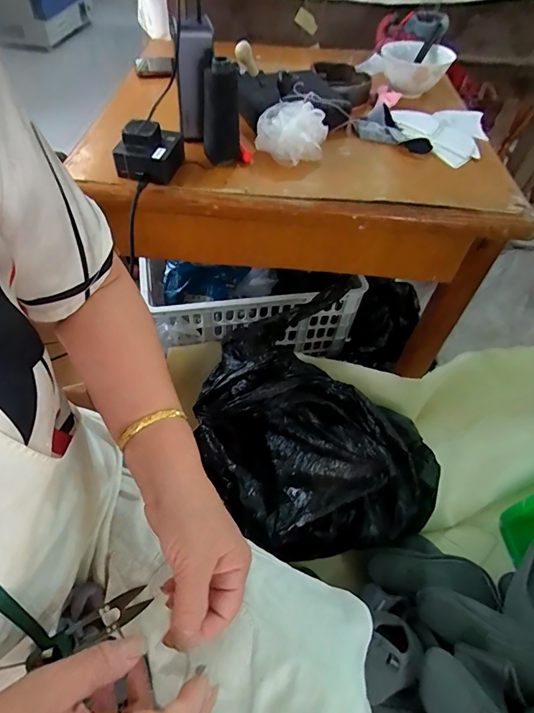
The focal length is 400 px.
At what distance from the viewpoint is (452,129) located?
69.5 cm

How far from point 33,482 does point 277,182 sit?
476 millimetres

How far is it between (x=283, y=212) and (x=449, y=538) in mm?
717

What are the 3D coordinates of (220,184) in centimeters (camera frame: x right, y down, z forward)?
(-6.4, -22.6, 55.1)

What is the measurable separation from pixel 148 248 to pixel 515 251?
43.85 inches

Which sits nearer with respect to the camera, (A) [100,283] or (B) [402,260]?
(A) [100,283]

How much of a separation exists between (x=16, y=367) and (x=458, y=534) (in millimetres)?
889

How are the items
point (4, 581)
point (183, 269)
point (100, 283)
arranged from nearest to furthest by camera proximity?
1. point (4, 581)
2. point (100, 283)
3. point (183, 269)

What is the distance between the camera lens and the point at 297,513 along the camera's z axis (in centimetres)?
61.2

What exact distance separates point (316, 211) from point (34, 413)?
43.2cm

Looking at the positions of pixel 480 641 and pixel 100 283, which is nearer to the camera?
pixel 100 283

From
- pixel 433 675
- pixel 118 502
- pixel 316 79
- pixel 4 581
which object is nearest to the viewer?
pixel 4 581

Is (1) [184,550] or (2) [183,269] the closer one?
(1) [184,550]

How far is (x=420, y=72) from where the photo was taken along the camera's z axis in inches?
29.50

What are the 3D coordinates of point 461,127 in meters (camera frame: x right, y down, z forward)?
(0.310, -0.365, 0.704)

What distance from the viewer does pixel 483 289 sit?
47.76 inches

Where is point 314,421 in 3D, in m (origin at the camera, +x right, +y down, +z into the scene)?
(0.077, 0.112, 0.679)

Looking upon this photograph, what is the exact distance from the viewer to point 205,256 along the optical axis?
622mm

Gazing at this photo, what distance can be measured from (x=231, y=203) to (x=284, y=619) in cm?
46.8

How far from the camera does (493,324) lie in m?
1.102

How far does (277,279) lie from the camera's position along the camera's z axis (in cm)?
96.5

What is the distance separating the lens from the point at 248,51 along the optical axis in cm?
63.3

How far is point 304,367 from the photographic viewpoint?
2.192 feet
